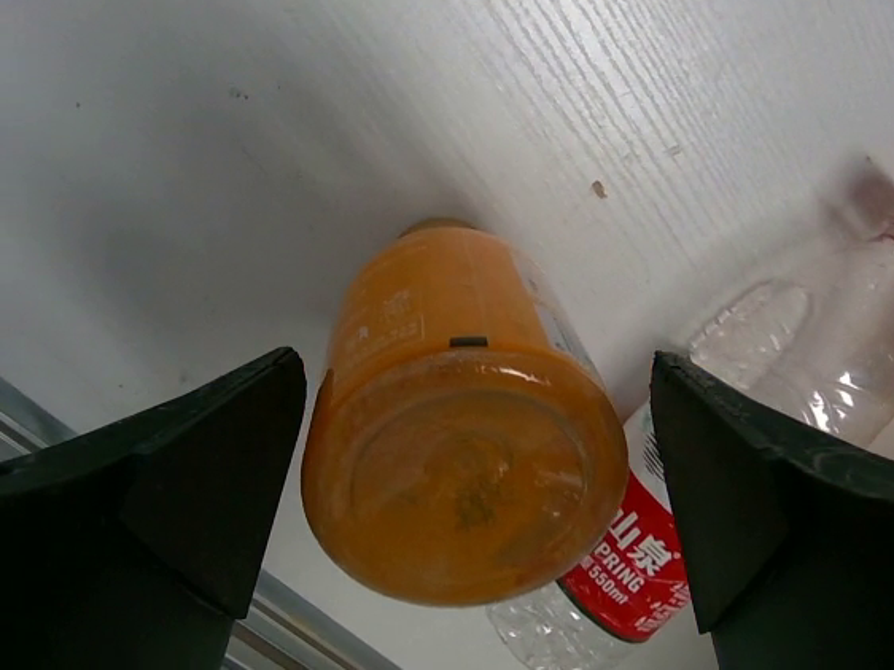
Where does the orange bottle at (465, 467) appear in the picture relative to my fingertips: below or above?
below
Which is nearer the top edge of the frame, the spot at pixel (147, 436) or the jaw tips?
the jaw tips
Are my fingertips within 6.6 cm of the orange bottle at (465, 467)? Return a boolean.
true
